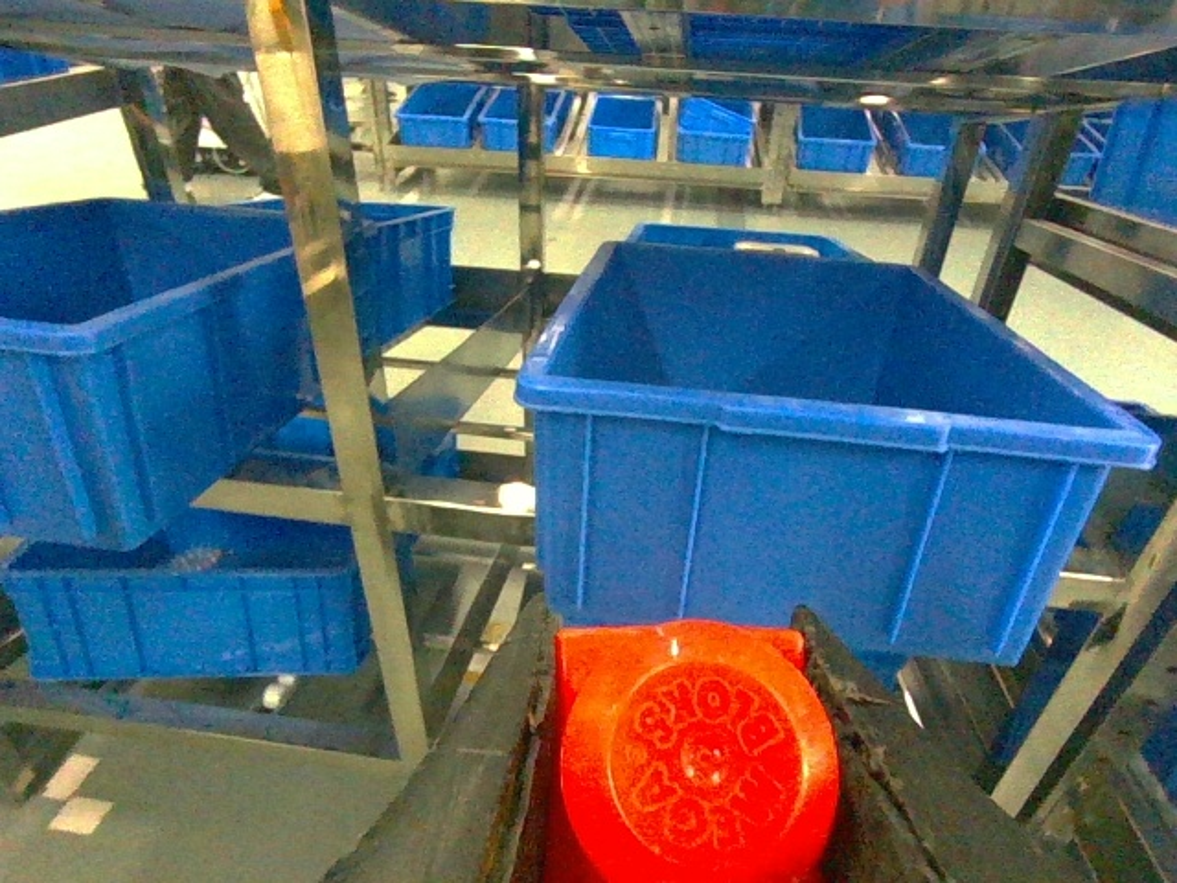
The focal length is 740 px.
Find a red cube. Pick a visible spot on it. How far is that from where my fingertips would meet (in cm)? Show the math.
Where the fingertips would meet: at (668, 623), depth: about 10.1 cm
Red cube: at (690, 747), depth: about 7.3 cm
Ahead = object depth - fingertip depth = 7.3 - 10.1 = -2.8 cm
Right of the fingertips: about 0.0 cm
Down from the fingertips: about 0.6 cm
Total distance = sqrt(ahead^2 + right^2 + down^2) = sqrt((-2.8)^2 + 0.0^2 + 0.6^2) = 2.9 cm
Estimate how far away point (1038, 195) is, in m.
1.087
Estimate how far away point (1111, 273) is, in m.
0.871
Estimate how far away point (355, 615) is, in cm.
98.1
